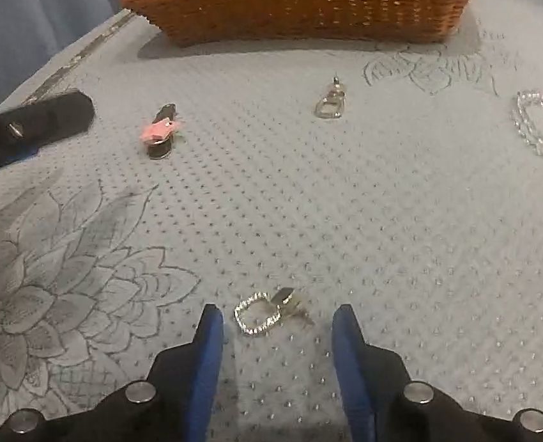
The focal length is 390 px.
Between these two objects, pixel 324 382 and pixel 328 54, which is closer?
pixel 324 382

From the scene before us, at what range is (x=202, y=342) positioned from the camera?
0.094m

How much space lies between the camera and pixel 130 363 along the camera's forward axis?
13.2cm

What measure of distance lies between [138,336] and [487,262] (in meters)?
0.133

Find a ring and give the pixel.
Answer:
(258, 314)

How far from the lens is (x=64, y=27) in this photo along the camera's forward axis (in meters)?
0.624

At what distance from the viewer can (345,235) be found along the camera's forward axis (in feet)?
0.490

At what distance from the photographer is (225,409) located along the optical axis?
115 mm

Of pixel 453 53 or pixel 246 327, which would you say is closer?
pixel 246 327

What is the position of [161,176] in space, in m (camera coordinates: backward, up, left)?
(-0.196, 0.023, 0.057)

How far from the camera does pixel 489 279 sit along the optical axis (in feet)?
0.406

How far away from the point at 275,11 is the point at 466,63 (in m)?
0.140

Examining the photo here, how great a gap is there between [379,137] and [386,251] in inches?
2.65

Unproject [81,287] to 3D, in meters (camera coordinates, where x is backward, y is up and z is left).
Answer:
(-0.158, -0.029, 0.084)

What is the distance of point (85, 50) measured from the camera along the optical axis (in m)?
0.409

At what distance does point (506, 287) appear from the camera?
0.394ft

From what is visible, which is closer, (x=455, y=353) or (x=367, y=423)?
(x=367, y=423)

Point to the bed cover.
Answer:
(410, 224)

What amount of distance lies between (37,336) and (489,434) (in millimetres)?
169

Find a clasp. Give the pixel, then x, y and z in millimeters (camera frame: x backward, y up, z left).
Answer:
[331,103], at (-208, 65, -33)
